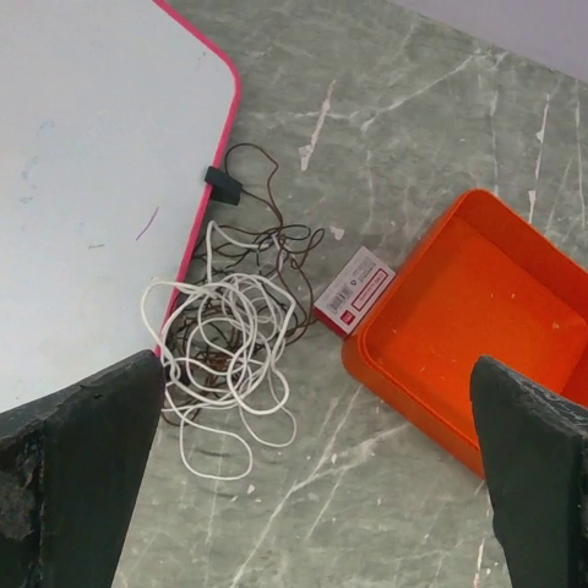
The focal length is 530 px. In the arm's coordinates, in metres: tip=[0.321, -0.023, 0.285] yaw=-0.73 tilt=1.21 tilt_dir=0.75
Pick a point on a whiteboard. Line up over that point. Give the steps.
Whiteboard: at (26, 119)
Spot straight below the gripper: (241, 425)
Offset right in the image ≈ -0.146 m
Offset up in the image ≈ 0.162 m
Image right, in the arm's axes = (cos(yaw), sin(yaw)) = (cos(-0.73), sin(-0.73)) = (0.745, -0.667)
Image up, in the arm's axes = (-sin(yaw), cos(yaw)) = (0.667, 0.745)
Move = offset right · image right + offset up · image up = -0.146 · (0.745, -0.667) + 0.162 · (0.667, 0.745) = (-0.001, 0.218) m
Target = tip + move = (0.321, -0.023) + (-0.001, 0.218) = (0.320, 0.195) m
Length of the move = √((-0.001)² + 0.218²) = 0.218 m
Lined up before moving (within 0.02 m)? 0.218 ≥ 0.02, so no
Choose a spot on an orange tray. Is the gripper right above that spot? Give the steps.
Orange tray: at (491, 294)
Spot straight below the gripper: (241, 425)
Offset right in the image ≈ 0.216 m
Offset up in the image ≈ 0.121 m
Image right, in the arm's axes = (cos(yaw), sin(yaw)) = (cos(-0.73), sin(-0.73)) = (0.745, -0.667)
Image up, in the arm's axes = (-sin(yaw), cos(yaw)) = (0.667, 0.745)
Move = offset right · image right + offset up · image up = 0.216 · (0.745, -0.667) + 0.121 · (0.667, 0.745) = (0.242, -0.054) m
Target = tip + move = (0.321, -0.023) + (0.242, -0.054) = (0.563, -0.077) m
Length of the move = √(0.242² + (-0.054)²) = 0.248 m
Lined up (within 0.02 m)? 0.248 ≥ 0.02, so no
